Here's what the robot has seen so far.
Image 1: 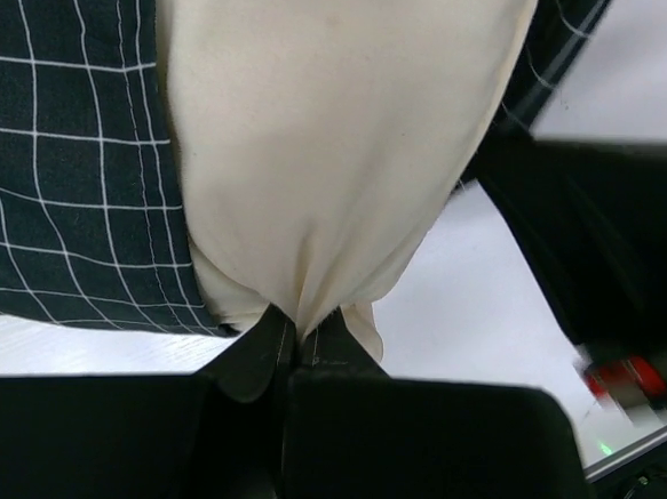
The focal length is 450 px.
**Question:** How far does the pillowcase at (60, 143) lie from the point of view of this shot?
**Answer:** Roughly 18.2 cm.

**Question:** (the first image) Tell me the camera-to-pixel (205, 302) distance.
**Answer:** Roughly 18.0 cm.

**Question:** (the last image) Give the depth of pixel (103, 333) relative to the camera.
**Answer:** Roughly 24.3 cm.

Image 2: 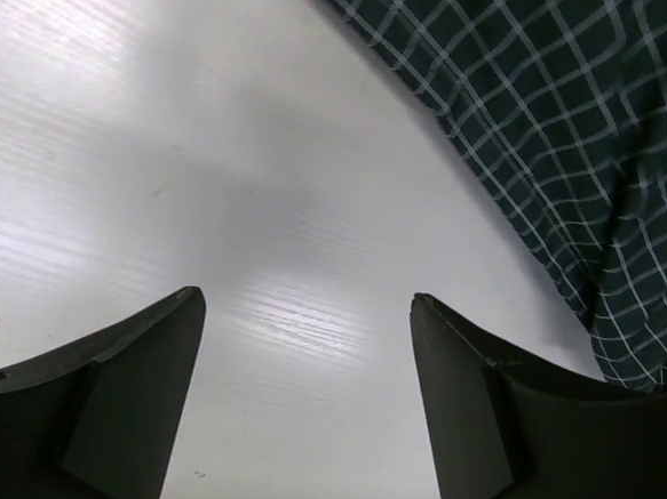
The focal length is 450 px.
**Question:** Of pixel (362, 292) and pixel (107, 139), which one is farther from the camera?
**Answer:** Pixel (362, 292).

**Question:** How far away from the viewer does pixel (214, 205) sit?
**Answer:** Roughly 24.9 cm.

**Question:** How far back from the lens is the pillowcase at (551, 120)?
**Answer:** Roughly 22.4 cm.

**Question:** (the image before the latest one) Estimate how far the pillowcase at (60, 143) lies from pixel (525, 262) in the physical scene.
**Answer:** Roughly 28.7 cm.

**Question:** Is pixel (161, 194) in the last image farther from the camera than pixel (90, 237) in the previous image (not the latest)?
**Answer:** Yes.

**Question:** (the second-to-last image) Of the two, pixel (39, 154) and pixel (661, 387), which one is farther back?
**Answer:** Pixel (39, 154).

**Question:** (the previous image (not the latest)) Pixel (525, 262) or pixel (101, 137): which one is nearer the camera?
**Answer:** Pixel (101, 137).

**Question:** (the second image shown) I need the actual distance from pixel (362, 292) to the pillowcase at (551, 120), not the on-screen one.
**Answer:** Roughly 15.3 cm.

